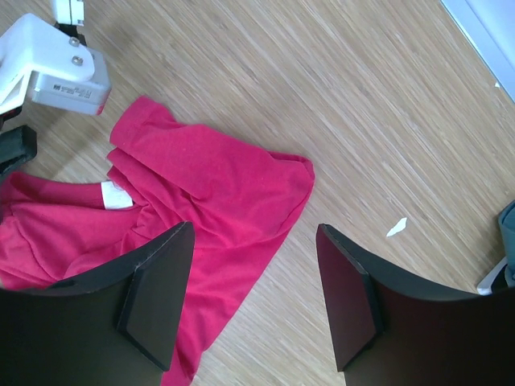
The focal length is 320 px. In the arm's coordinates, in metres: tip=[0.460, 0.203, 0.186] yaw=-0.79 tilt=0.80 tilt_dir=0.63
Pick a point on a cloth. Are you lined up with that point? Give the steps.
Cloth: at (242, 193)
Spot straight below the gripper: (231, 199)
Gap right in the picture ≈ 0.011 m
Gap up in the picture ≈ 0.005 m
Picture right, in the arm's axes = (cos(yaw), sin(yaw)) = (cos(-0.79), sin(-0.79)) = (0.704, -0.710)
Picture up, in the arm's axes = (-sin(yaw), cos(yaw)) = (0.710, 0.704)
Move = gap right · picture right + gap up · picture up = 0.011 · (0.704, -0.710) + 0.005 · (0.710, 0.704) = (0.011, -0.004) m
Target = tip + move = (0.460, 0.203) + (0.011, -0.004) = (0.471, 0.199) m
Distance to move = √(0.011² + (-0.004)²) = 0.012 m
Lined up (within 0.02 m)? 0.012 < 0.02, so yes
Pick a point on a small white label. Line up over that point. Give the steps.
Small white label: at (117, 199)
Spot straight below the gripper: (231, 199)
Gap right in the picture ≈ -0.104 m
Gap up in the picture ≈ -0.001 m
Picture right, in the arm's axes = (cos(yaw), sin(yaw)) = (cos(-0.79), sin(-0.79)) = (0.704, -0.710)
Picture up, in the arm's axes = (-sin(yaw), cos(yaw)) = (0.710, 0.704)
Move = gap right · picture right + gap up · picture up = -0.104 · (0.704, -0.710) + (-0.001) · (0.710, 0.704) = (-0.074, 0.073) m
Target = tip + move = (0.460, 0.203) + (-0.074, 0.073) = (0.386, 0.276) m
Distance to move = √((-0.074)² + 0.073²) = 0.104 m
Lined up before moving (within 0.02 m)? 0.104 ≥ 0.02, so no
